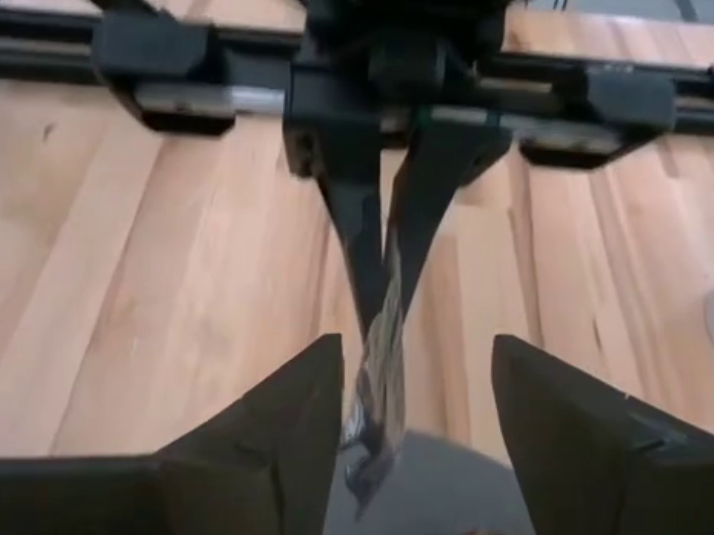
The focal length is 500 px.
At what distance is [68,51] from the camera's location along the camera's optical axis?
0.43 meters

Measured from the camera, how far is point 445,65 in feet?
0.50

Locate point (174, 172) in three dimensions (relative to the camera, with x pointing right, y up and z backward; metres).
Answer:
(-0.137, 0.071, -0.383)

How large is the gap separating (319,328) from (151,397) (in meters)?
0.10

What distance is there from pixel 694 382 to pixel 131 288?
0.37m

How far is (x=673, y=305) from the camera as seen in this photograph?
0.34 meters

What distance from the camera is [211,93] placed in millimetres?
166

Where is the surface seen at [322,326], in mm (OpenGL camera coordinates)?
(-22, -38, -319)

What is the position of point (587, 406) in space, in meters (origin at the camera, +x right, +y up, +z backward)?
(0.033, -0.020, -0.071)

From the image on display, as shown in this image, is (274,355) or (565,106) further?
(274,355)

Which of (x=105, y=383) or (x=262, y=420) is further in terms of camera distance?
(x=105, y=383)

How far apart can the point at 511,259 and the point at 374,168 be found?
0.23 m

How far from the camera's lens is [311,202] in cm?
37.4

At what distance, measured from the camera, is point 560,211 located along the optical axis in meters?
0.38

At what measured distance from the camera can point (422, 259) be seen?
162 mm

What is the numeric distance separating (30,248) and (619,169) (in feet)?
1.47

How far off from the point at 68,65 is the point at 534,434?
1.551 ft

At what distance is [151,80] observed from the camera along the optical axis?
0.510 feet

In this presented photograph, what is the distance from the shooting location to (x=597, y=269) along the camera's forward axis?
35.3cm

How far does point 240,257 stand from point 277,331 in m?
0.06

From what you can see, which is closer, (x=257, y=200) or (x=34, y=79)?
(x=257, y=200)

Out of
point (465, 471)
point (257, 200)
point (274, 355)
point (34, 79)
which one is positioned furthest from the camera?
point (34, 79)

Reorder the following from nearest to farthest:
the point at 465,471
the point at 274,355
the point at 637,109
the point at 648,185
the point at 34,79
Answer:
the point at 637,109 → the point at 465,471 → the point at 274,355 → the point at 648,185 → the point at 34,79
